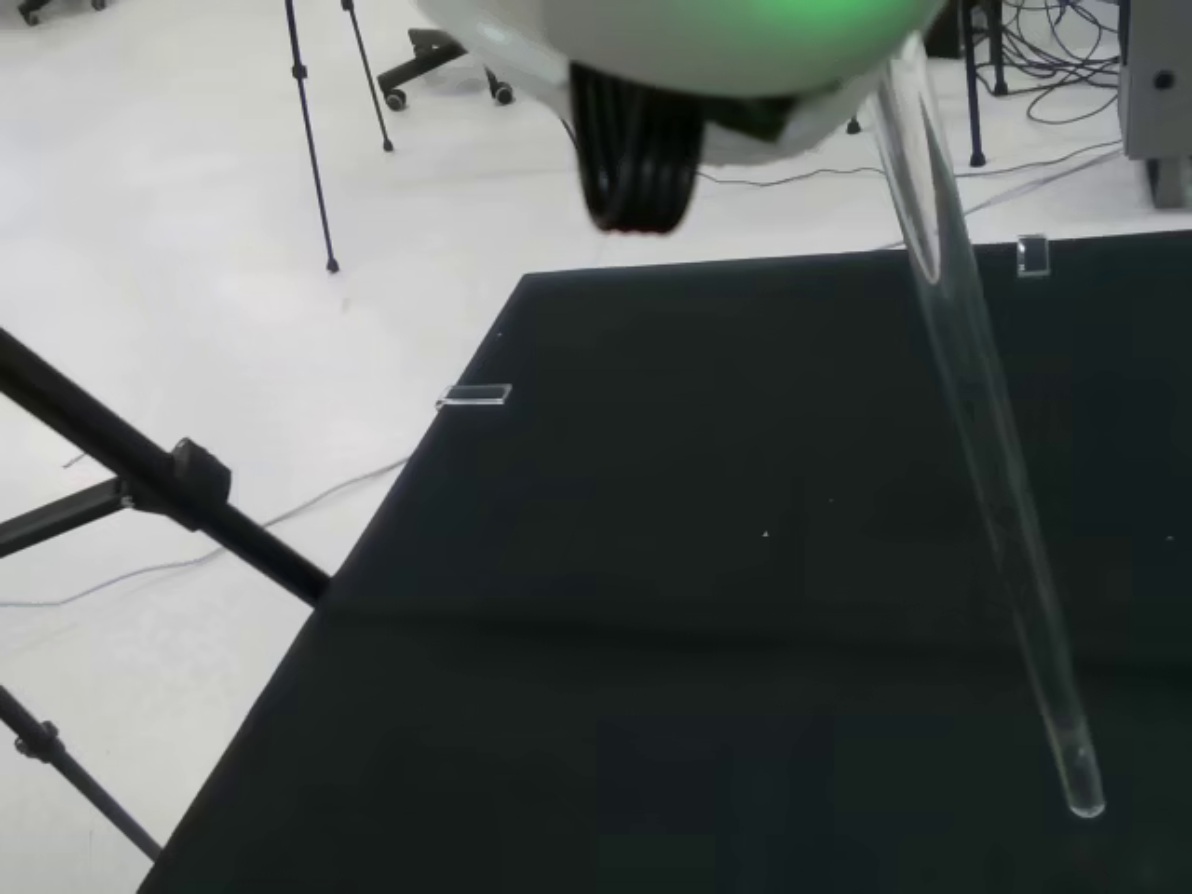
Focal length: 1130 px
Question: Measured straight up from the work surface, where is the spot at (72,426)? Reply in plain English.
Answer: Its height is 0.130 m.

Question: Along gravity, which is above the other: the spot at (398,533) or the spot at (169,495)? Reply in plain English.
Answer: It's the spot at (169,495).

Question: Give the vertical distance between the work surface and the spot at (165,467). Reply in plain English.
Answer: It's 0.090 m up.

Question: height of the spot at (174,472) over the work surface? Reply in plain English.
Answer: Its height is 0.086 m.

